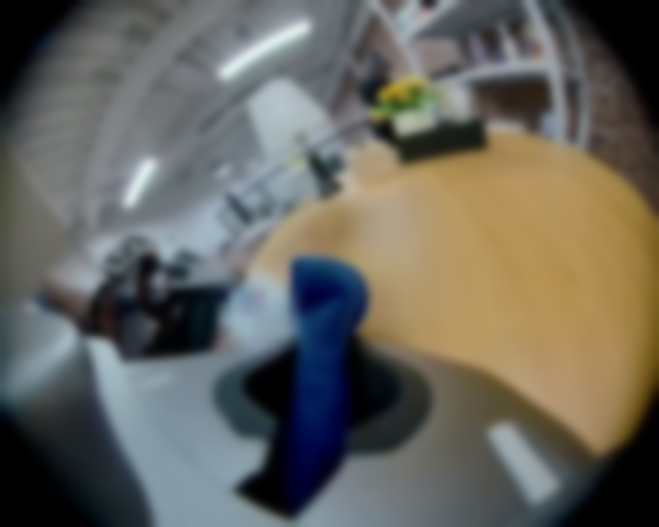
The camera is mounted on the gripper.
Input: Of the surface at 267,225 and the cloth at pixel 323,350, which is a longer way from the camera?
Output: surface at 267,225
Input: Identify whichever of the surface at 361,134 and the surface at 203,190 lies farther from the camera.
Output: surface at 203,190
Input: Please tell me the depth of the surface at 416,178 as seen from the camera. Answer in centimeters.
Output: 29.5
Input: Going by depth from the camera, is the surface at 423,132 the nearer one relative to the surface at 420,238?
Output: nope
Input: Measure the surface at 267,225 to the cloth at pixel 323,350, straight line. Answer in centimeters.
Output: 333.7
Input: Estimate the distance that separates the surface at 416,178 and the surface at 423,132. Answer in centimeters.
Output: 15.7
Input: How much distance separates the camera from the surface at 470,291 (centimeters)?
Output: 10.8
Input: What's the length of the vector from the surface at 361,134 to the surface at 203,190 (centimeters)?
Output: 436.1
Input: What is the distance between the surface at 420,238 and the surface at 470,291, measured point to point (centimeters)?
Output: 9.2
